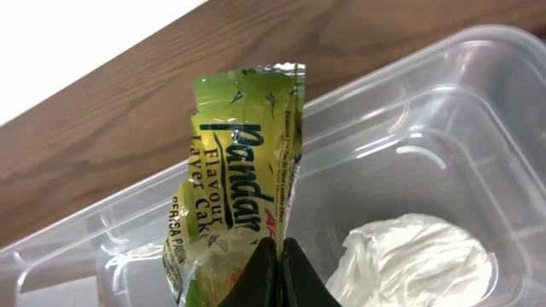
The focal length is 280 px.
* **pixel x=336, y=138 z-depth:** 0.208 metres
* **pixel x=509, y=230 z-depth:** 0.160 metres
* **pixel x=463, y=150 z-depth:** 0.174 metres
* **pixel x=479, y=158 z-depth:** 0.170 metres
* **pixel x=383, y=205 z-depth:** 0.188 metres
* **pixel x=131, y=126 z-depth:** 0.284 metres
